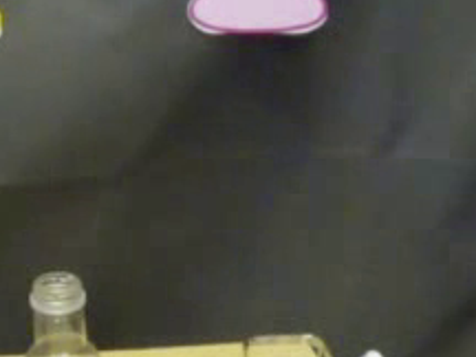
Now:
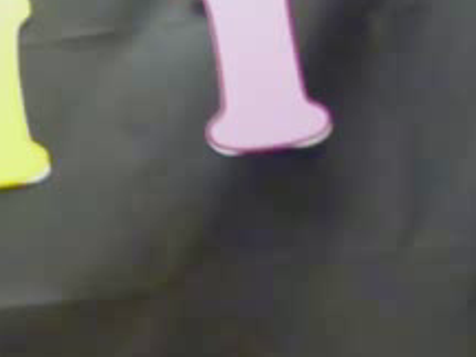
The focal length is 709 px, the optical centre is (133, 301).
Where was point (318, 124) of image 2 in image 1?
[312, 13]
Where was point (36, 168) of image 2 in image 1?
out of view
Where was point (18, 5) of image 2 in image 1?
out of view
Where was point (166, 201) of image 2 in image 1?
[131, 79]
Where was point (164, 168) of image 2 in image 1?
[133, 42]
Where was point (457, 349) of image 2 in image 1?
[423, 271]
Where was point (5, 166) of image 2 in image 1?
out of view
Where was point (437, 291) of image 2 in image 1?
[411, 209]
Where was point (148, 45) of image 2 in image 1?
out of view
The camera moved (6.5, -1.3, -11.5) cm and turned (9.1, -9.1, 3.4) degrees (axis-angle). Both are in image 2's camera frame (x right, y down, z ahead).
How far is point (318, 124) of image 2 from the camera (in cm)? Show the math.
Match in image 1: (312, 13)
Lens distortion: too large to triangulate
Depth: about 86.3 cm
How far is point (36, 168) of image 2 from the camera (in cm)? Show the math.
Match in image 1: out of view, so can't triangulate
Depth: about 88.9 cm
